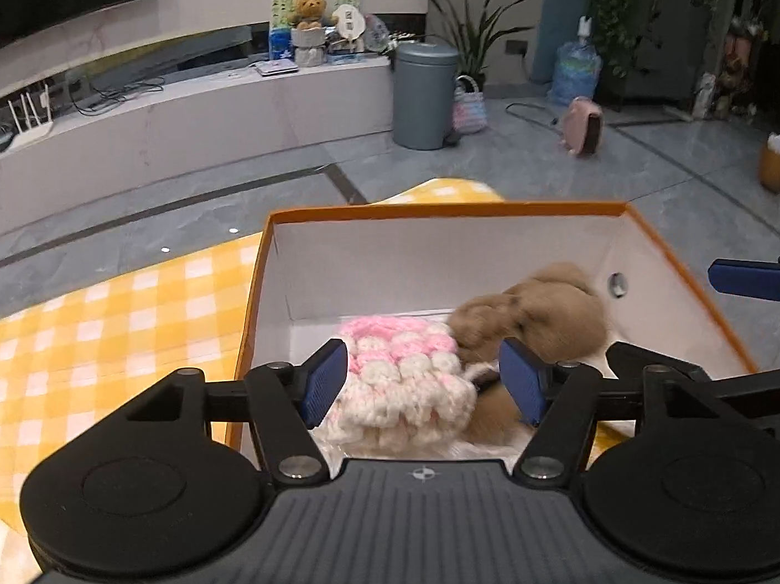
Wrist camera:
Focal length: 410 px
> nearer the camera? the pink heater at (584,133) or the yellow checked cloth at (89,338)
The yellow checked cloth.
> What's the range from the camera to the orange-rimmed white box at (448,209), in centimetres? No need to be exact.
30 centimetres.
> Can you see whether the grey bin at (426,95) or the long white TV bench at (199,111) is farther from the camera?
The grey bin.
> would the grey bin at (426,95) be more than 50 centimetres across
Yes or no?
No.
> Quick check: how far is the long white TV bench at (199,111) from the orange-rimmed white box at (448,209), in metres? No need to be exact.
1.37 metres.
